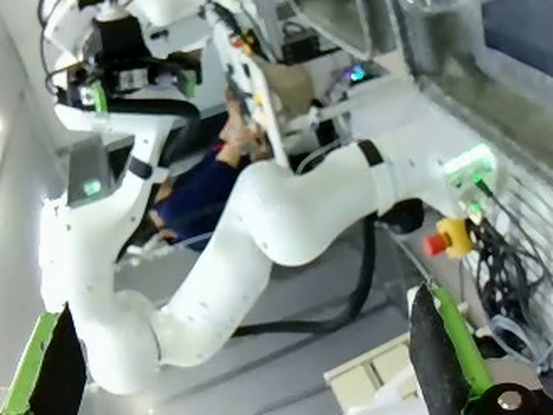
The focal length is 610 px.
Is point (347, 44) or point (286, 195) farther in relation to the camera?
point (286, 195)

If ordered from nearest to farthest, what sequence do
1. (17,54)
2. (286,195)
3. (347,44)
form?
1. (347,44)
2. (286,195)
3. (17,54)

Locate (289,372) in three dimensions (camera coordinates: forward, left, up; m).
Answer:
(4.025, -0.100, -1.103)

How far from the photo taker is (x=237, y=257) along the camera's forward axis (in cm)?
88.1

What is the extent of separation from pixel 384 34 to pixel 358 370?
2672 mm

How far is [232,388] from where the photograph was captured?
3.98 meters

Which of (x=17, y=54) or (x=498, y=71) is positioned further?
(x=17, y=54)

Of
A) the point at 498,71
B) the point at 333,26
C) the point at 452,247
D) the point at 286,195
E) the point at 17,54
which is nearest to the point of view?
the point at 498,71

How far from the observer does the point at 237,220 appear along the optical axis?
0.89 metres

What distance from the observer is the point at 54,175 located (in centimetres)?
544.7

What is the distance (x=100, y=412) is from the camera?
391.5 cm

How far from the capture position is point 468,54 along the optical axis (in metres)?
0.57

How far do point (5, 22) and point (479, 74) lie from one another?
5.86m

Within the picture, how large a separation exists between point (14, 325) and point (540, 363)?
3207 mm

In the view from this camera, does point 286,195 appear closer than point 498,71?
No

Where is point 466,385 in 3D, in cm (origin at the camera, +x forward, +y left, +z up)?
(10.7, -3.5, -3.3)

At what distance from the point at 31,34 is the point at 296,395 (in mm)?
4196

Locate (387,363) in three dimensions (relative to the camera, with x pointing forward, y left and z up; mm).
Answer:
(3248, -608, -853)

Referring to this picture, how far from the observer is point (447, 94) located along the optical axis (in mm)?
547

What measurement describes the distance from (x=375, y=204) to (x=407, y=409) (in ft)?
1.27

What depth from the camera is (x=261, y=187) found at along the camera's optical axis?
85.6cm

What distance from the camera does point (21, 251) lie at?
392.5 cm

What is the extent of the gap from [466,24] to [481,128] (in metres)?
0.12
